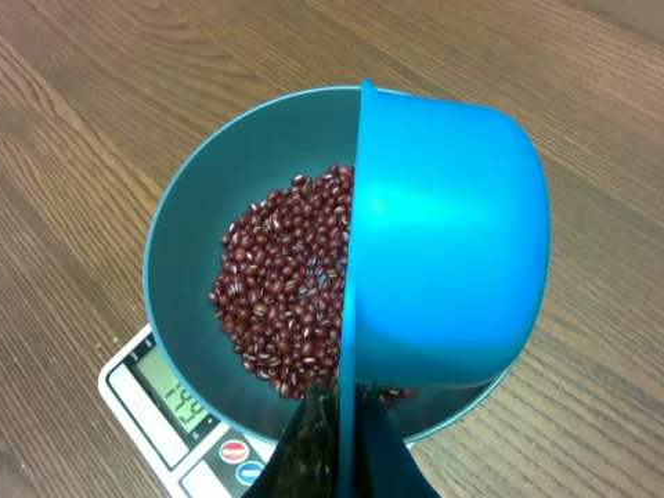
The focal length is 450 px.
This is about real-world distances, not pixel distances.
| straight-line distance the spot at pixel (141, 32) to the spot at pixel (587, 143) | 15.1 inches. |
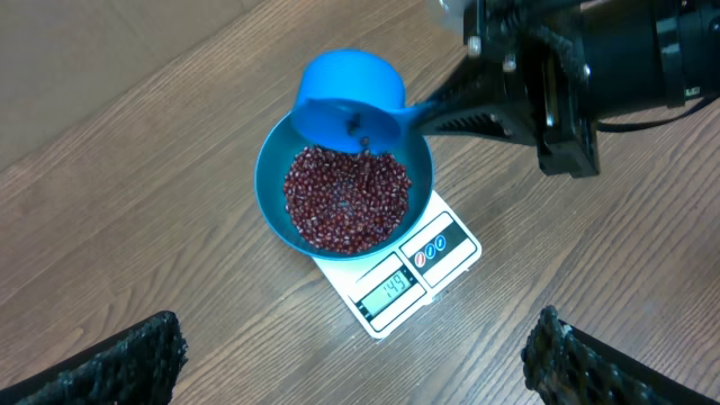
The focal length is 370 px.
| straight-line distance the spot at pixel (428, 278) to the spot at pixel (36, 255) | 18.6 inches. |
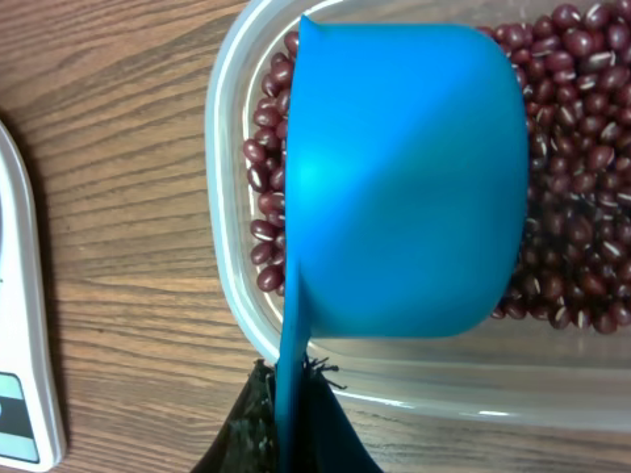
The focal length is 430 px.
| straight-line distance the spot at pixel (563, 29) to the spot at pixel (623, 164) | 1.5 inches. |
